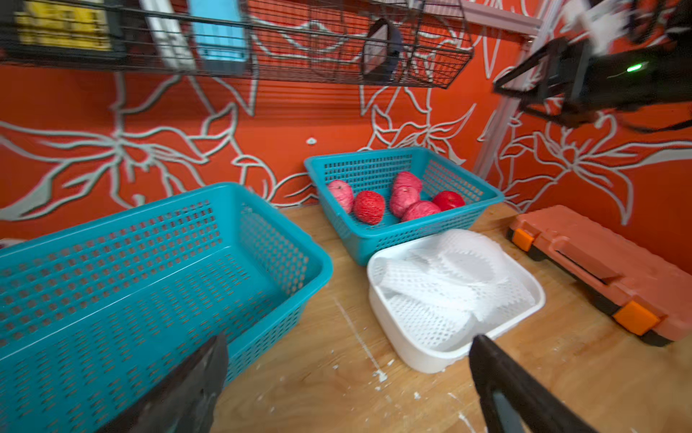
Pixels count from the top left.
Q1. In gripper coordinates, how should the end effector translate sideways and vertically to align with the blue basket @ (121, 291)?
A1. Left by 12.4 in; down by 6.2 in

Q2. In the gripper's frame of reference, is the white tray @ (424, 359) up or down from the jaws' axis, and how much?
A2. Down by 7.0 in

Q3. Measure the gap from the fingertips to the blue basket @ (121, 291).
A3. ~15.7 in

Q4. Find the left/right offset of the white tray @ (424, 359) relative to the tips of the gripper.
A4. Right by 3.3 in

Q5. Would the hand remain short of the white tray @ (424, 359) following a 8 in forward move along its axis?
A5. No

